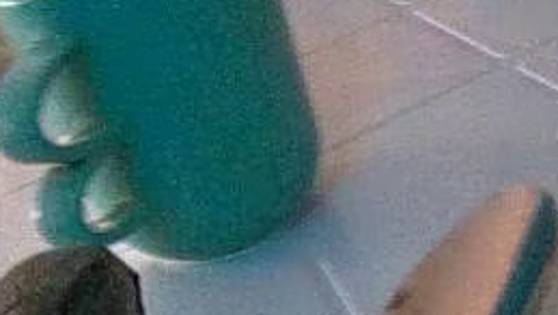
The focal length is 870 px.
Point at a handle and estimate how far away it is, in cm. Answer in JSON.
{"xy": [44, 78], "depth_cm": 21.4}
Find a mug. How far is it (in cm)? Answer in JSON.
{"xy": [149, 83], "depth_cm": 22.6}
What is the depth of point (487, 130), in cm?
30.0
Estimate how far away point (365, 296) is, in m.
0.24
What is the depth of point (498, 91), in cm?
32.3
